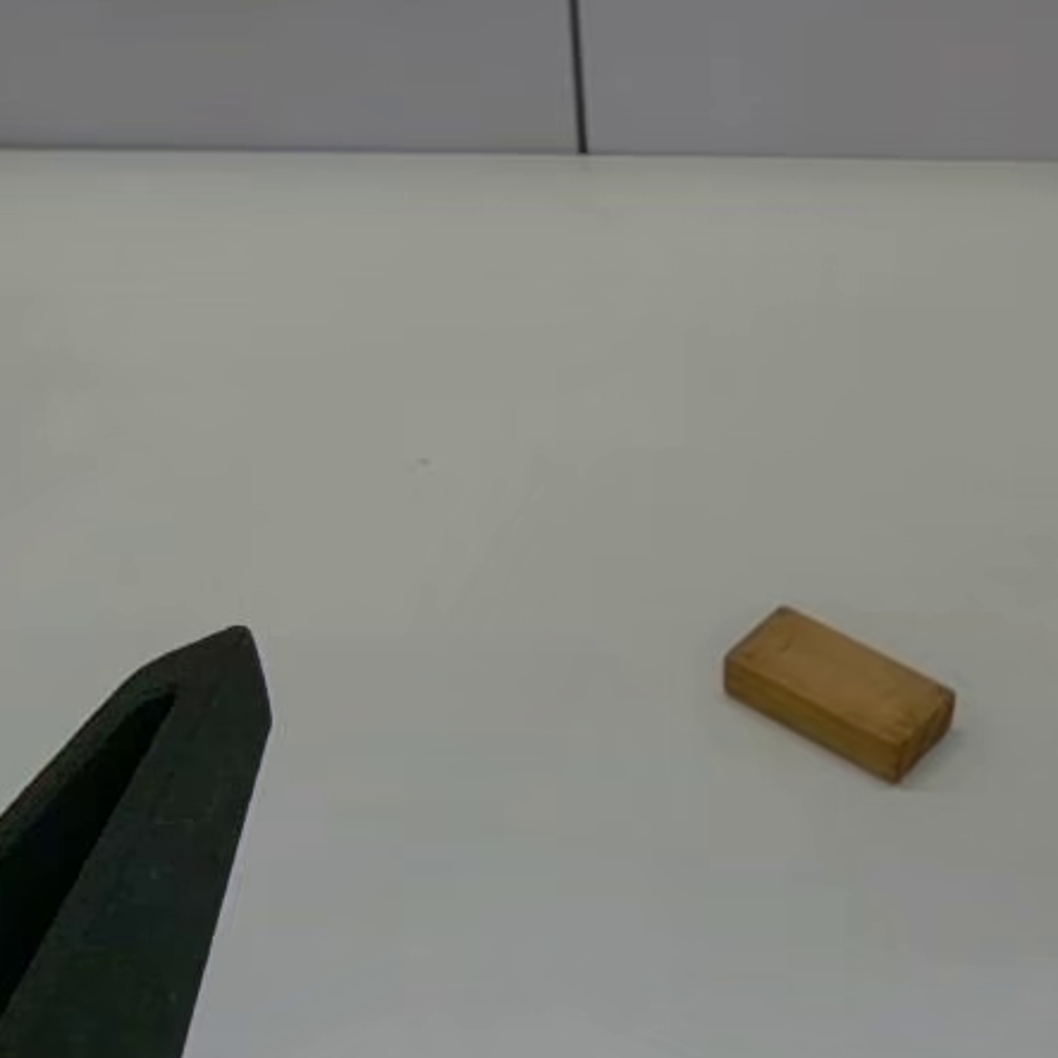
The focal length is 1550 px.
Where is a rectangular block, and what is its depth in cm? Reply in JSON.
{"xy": [839, 691], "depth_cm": 42.4}
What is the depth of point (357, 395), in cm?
57.2
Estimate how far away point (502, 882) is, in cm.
39.9
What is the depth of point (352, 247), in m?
0.659
